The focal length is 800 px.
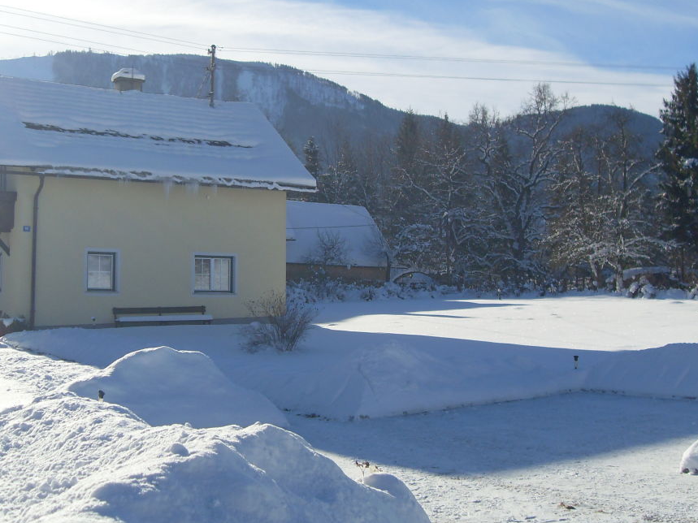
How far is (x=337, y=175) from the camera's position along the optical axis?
6296cm

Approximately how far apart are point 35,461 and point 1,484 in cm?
49

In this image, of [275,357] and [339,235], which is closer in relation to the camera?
[275,357]

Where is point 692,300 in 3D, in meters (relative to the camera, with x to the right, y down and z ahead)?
(10.66, 1.19, 24.73)

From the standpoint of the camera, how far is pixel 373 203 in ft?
208

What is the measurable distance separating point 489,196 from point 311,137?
28223 mm

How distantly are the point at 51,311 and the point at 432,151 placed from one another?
112 feet

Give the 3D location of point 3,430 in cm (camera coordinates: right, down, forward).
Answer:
(-283, 138, 665)

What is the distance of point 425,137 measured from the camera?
68.9m

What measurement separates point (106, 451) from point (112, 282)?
14963 mm

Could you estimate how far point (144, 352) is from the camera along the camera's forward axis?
9.99 meters

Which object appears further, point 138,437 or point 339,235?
point 339,235

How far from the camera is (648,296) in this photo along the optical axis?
26.6m

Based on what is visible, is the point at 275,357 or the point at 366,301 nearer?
the point at 275,357

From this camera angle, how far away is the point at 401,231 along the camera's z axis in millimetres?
49996

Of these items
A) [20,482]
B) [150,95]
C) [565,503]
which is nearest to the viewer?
[20,482]

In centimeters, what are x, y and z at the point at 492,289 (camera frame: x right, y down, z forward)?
(667, 130, 3724)

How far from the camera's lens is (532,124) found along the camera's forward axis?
4225cm

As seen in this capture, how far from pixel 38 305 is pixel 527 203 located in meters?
29.2

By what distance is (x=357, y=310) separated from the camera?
93.7ft

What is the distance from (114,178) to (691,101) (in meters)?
30.1

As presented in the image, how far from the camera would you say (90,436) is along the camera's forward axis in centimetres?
573

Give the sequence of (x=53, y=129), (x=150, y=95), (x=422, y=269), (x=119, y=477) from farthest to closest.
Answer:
(x=422, y=269) → (x=150, y=95) → (x=53, y=129) → (x=119, y=477)
